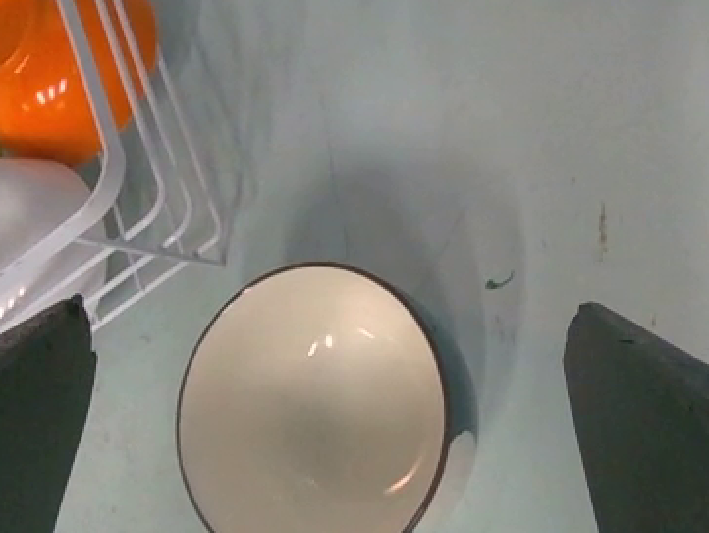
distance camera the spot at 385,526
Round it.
Around 32 cm.

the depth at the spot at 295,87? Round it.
Around 43 cm.

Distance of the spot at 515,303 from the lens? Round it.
Around 34 cm.

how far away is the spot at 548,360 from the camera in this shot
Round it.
Around 33 cm.

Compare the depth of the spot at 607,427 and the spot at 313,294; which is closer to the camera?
The spot at 607,427.

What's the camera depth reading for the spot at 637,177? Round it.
Around 33 cm.

